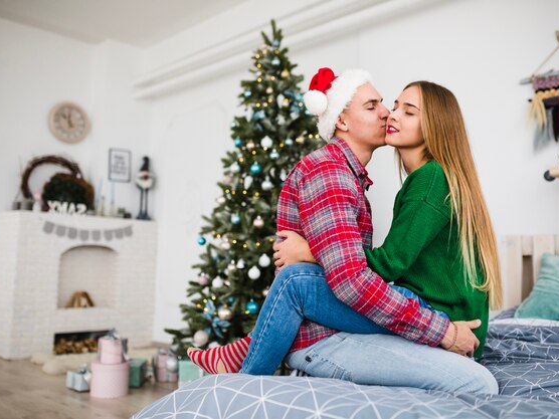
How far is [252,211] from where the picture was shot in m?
3.33

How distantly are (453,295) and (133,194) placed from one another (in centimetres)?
482

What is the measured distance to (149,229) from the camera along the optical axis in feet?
18.8

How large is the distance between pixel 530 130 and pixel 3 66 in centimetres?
469

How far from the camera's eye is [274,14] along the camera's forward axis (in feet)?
15.0

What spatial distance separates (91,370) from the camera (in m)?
3.34

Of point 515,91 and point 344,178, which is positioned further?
point 515,91

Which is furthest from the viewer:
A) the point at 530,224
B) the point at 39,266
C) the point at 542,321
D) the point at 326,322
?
the point at 39,266

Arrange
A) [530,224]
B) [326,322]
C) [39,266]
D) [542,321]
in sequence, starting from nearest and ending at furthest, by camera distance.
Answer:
[326,322]
[542,321]
[530,224]
[39,266]

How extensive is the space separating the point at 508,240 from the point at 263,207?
57.3 inches

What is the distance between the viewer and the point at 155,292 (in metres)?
5.73

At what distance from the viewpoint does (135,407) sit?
3.02 metres

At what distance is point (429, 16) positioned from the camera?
380 cm

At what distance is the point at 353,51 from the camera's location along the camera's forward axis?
4232 mm

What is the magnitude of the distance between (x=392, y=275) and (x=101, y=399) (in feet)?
7.74

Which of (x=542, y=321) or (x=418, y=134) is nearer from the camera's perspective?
(x=418, y=134)

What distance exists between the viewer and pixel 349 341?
1508 millimetres

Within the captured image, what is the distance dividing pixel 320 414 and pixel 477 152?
2753mm

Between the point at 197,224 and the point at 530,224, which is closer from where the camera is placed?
the point at 530,224

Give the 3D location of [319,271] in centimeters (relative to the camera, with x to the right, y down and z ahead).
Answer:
(11, 18, 153)

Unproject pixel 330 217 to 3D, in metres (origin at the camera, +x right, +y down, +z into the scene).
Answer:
(0.14, 0.02, 1.52)

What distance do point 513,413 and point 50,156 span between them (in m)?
5.12

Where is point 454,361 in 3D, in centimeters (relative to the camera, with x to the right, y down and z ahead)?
(46, 40, 141)
